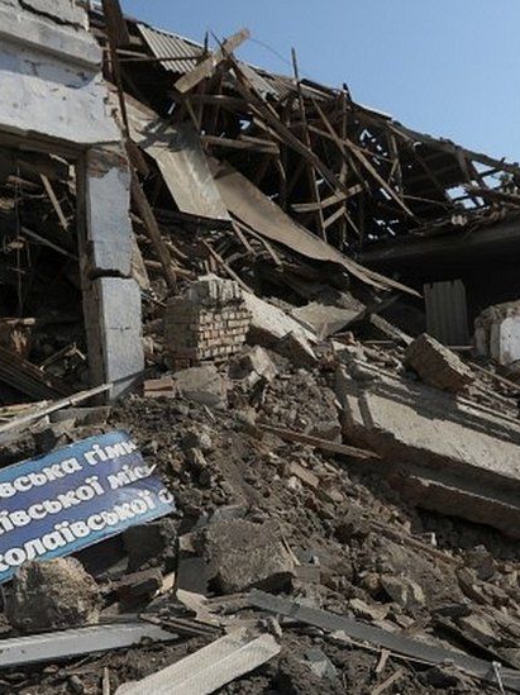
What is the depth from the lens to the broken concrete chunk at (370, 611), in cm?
400.8
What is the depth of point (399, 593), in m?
4.443
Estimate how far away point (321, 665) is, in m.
3.193
